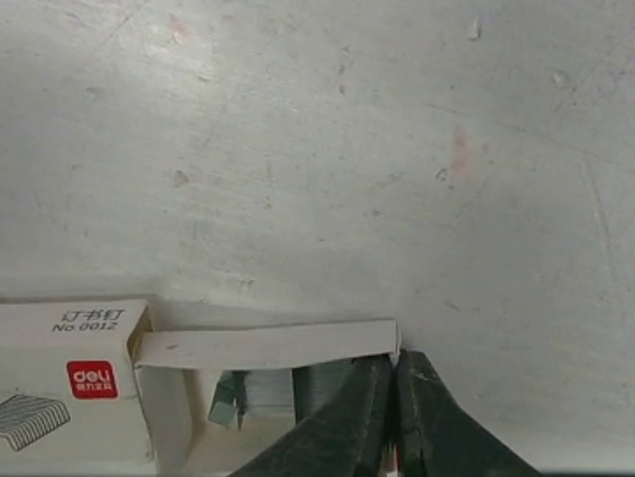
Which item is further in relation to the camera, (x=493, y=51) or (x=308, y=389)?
(x=308, y=389)

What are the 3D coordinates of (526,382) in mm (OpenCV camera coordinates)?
(46, 32, 147)

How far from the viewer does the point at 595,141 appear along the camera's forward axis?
0.122 meters

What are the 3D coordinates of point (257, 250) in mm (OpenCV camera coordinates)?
(-11, 3, 140)

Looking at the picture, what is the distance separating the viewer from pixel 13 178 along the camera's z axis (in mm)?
139

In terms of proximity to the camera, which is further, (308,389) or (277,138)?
(308,389)

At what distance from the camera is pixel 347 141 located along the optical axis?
5.03 inches

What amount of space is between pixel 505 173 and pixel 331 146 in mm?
33

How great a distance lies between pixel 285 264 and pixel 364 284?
1.6 centimetres

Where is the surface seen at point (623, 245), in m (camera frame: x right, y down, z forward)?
(0.060, 0.001, 0.131)

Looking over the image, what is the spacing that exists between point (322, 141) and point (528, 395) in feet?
0.238

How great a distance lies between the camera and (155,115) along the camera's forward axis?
0.130 meters

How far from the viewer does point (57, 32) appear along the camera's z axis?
0.125 metres

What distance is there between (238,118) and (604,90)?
0.214ft

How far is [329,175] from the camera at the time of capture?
131 millimetres

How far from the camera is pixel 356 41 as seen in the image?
12.0 centimetres

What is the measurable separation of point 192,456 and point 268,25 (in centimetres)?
9.3

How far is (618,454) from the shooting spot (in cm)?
15.4

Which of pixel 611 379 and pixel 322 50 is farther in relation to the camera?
pixel 611 379

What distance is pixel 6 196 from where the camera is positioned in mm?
140
